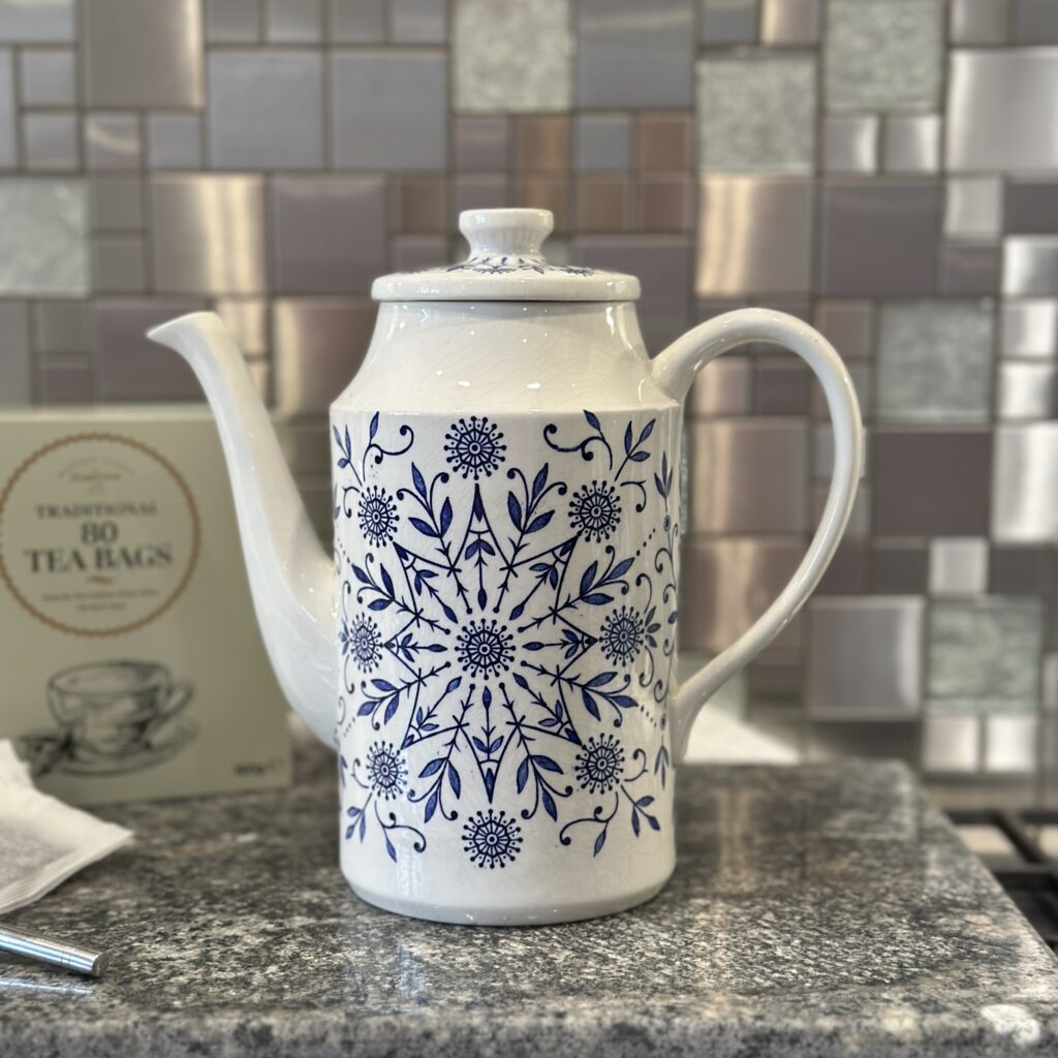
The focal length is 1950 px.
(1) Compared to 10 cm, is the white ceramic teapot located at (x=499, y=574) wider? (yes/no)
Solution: Yes
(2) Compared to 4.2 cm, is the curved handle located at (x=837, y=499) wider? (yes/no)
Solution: Yes
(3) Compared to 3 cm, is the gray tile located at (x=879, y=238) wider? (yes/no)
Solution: Yes
